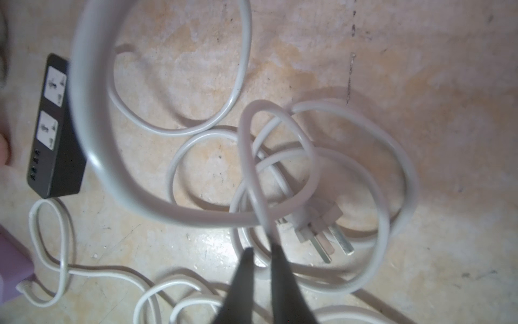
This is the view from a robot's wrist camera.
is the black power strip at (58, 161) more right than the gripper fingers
No.
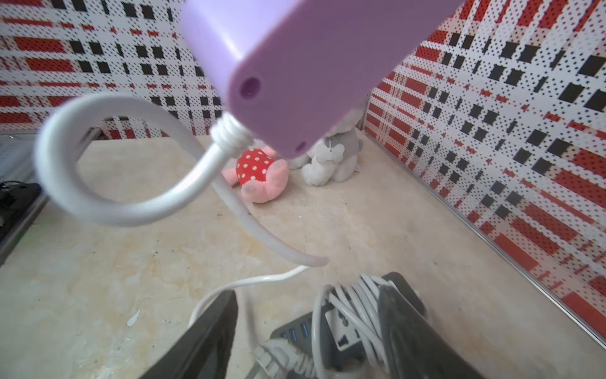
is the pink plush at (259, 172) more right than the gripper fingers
No.
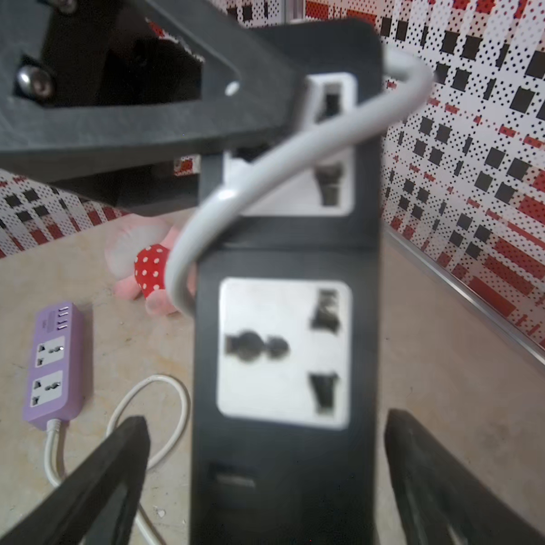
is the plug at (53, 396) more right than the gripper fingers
No.
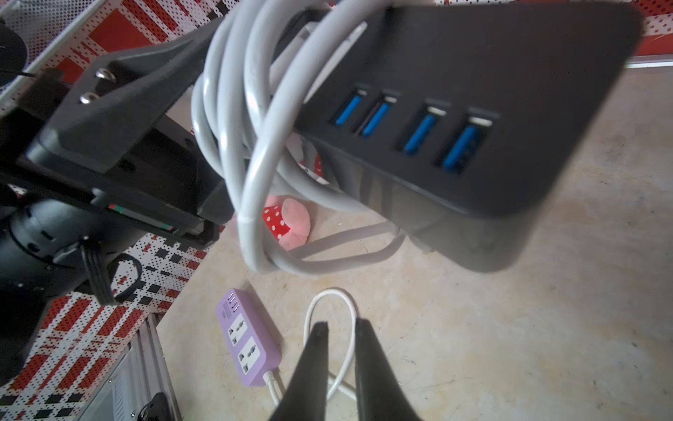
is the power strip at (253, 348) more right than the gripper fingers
No.
